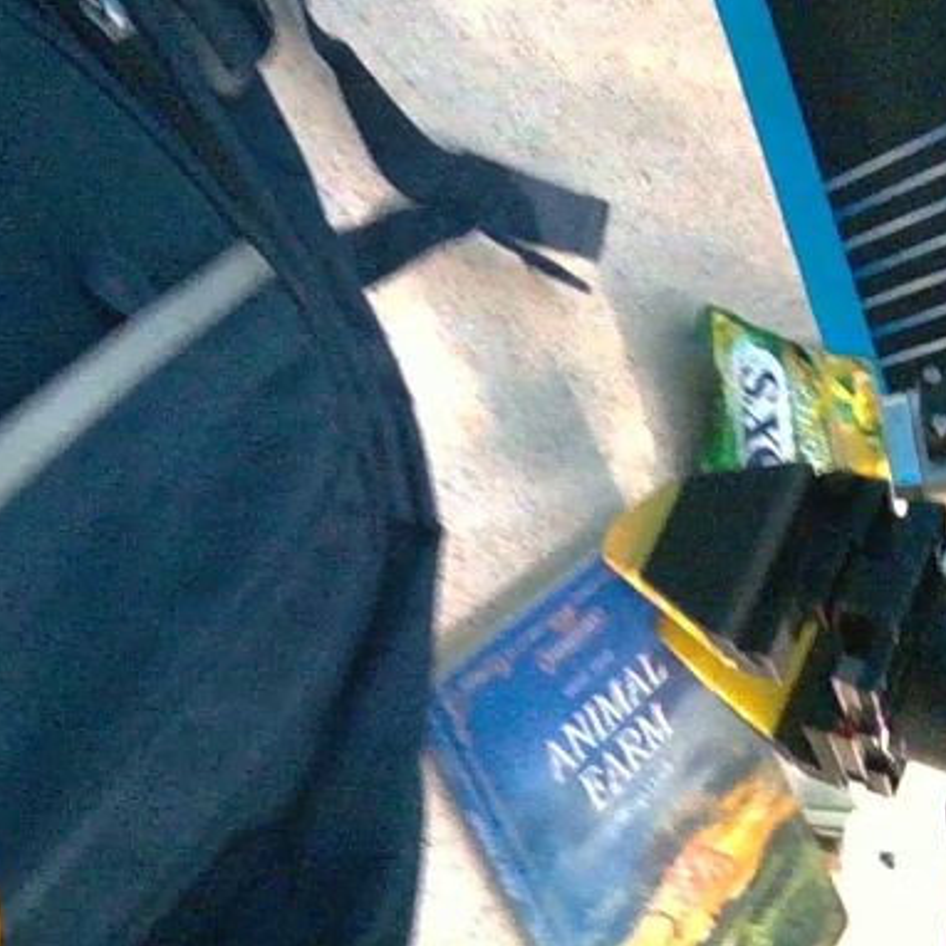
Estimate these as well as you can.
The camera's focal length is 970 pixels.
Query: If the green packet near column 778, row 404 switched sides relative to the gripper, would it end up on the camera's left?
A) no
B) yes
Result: B
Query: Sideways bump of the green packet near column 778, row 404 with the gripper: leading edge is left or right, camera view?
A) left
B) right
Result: B
